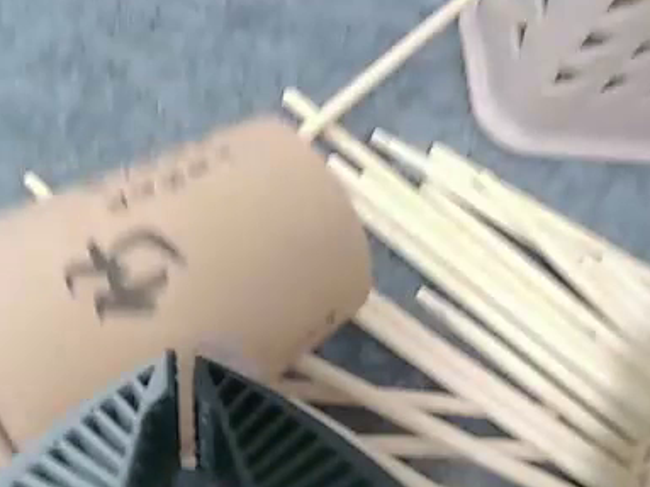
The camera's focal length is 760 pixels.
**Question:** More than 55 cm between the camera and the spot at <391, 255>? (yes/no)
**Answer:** no

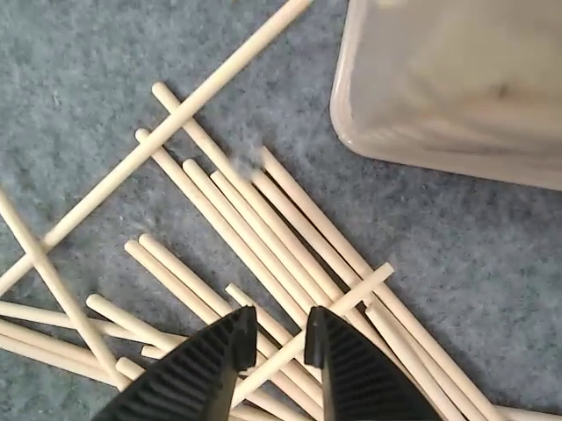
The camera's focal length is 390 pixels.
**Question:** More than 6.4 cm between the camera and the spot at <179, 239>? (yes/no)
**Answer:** yes

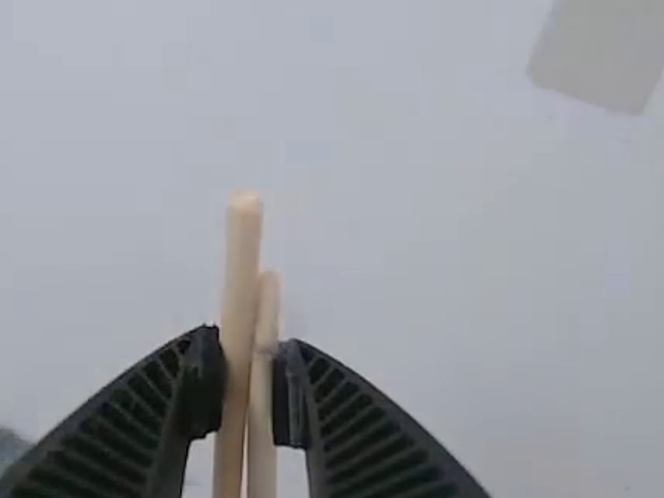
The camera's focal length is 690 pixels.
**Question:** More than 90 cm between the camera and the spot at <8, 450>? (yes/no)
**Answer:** no

